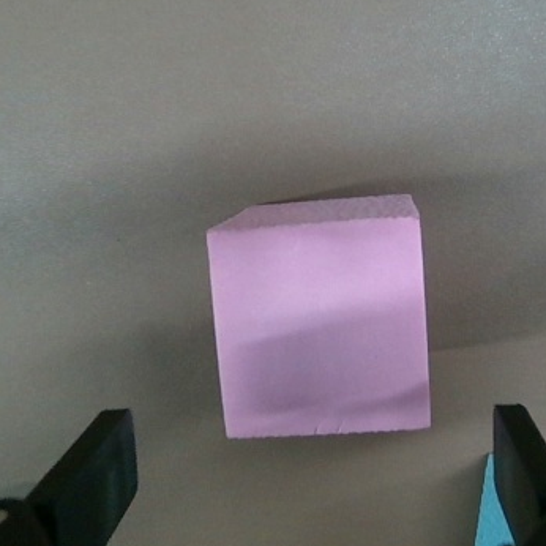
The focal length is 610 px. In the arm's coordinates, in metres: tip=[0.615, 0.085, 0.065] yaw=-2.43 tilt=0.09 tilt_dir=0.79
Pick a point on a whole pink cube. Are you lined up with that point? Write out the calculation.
Whole pink cube: at (322, 317)
Where the gripper would land: (319, 401)
Offset right in the image ≈ 0.001 m
Offset up in the image ≈ 0.024 m
Image right, in the arm's axes = (cos(yaw), sin(yaw)) = (cos(-2.43), sin(-2.43)) = (-0.757, -0.653)
Image up, in the arm's axes = (-sin(yaw), cos(yaw)) = (0.653, -0.757)
Move = offset right × image right + offset up × image up = 0.001 × (-0.757, -0.653) + 0.024 × (0.653, -0.757) = (0.015, -0.019) m
Goal = tip + move = (0.615, 0.085) + (0.015, -0.019) = (0.630, 0.066) m
Length of the move = √(0.015² + (-0.019)²) = 0.024 m
Lined up (within 0.02 m)? 0.024 ≥ 0.02, so no
